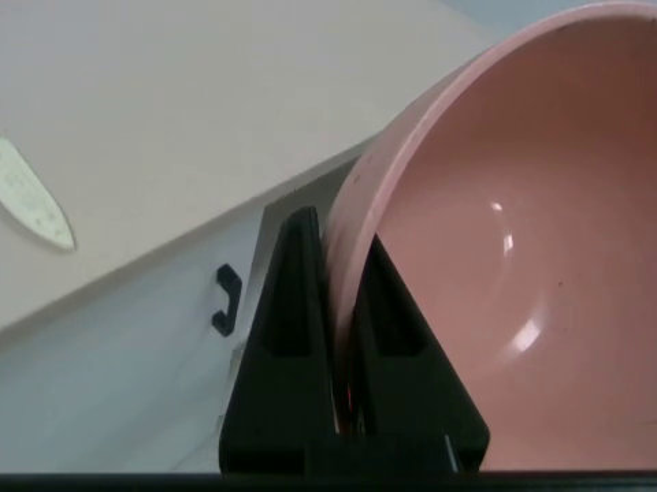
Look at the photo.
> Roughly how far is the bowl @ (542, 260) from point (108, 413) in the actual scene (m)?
Looks like 0.412 metres.
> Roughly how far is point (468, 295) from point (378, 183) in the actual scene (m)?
Looks like 0.089 metres.
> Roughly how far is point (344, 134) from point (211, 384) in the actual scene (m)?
Looks like 0.397 metres.
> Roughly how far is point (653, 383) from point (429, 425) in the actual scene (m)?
Looks like 0.125 metres.
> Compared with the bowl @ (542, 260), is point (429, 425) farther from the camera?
No
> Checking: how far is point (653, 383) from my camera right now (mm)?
Looks like 152 millimetres.
